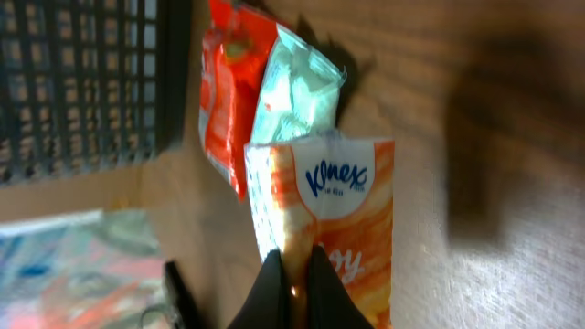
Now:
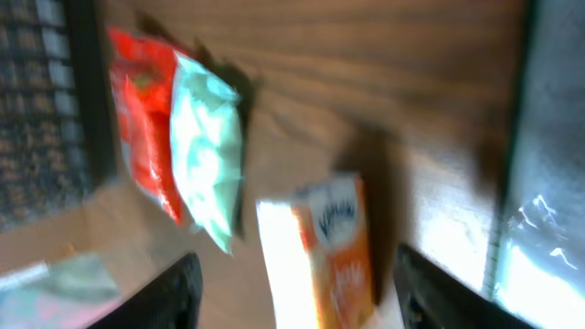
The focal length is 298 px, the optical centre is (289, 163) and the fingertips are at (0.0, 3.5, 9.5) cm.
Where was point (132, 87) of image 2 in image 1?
[225, 57]
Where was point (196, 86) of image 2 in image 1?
[297, 62]
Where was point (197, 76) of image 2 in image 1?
[299, 52]
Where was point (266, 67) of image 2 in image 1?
[382, 50]
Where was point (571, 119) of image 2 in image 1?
out of view
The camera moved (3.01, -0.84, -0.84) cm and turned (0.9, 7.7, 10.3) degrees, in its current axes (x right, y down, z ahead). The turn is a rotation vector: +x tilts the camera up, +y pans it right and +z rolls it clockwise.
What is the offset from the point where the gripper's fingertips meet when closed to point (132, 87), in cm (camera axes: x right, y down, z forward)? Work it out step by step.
Same point in image 1: (225, 57)
Lens distortion: small
Corrected for the turn = (225, 57) rotated by (-0.9, -7.7, -10.3) degrees = (164, 75)
Shift in x = 164 - 132 = 32 px
Pixels from centre = 164 - 289 = -125 px
Depth = (focal length * move right - pixels from centre * move ahead) / shift = (298 * 3.01 - (-125) * (-0.84)) / 32 = (896.98 - 105) / 32 = 791.98 / 32 = 24.7 cm
Right of the camera ~ -13.1 cm
Down from the camera ~ -6.4 cm
From the fingertips = (right, down, depth) - fingertips = (-13.1, -6.4, 24.7) - (0.0, 3.5, 9.5) = (-13.1, -9.9, 15.2) cm
Would closing now pinch that exact spot? no
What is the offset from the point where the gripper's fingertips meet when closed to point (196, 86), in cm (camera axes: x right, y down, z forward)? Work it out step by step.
Same point in image 1: (297, 62)
Lens distortion: small
Corrected for the turn = (297, 62) rotated by (-0.9, -7.7, -10.3) degrees = (239, 70)
Shift in x = 239 - 196 = 43 px
Pixels from centre = 239 - 289 = -50 px
Depth = (focal length * move right - pixels from centre * move ahead) / shift = (298 * 3.01 - (-50) * (-0.84)) / 43 = (896.98 - 42) / 43 = 854.98 / 43 = 19.9 cm
Right of the camera = (x - centre x) * depth / focal length = (196 - 289) * 19.9 / 298 = -6.2 cm
Down from the camera = (y - centre y) * depth / focal length = (86 - 163) * 19.9 / 298 = -5.1 cm
From the fingertips = (right, down, depth) - fingertips = (-6.2, -5.1, 19.9) - (0.0, 3.5, 9.5) = (-6.2, -8.6, 10.4) cm
Would closing now pinch that exact spot? no
